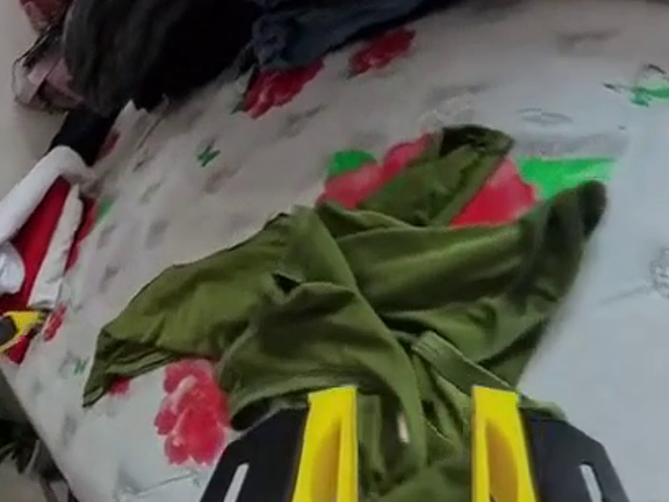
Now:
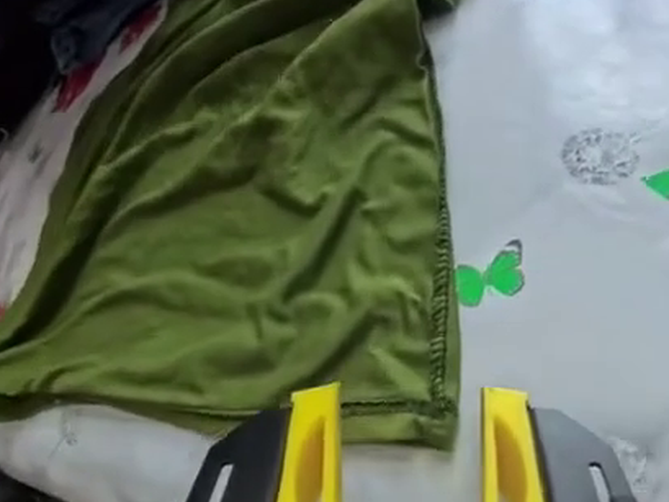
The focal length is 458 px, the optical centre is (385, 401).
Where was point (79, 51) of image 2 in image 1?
[288, 48]
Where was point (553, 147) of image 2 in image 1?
out of view
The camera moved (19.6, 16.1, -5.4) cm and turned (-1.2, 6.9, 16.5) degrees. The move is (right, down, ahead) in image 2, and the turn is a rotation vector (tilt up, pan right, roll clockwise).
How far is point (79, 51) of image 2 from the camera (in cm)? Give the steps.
In image 1: (288, 48)
Lens distortion: too large to triangulate
Depth ~ 54.0 cm
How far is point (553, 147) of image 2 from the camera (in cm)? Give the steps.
In image 1: out of view, so can't triangulate
Depth ~ 20.9 cm
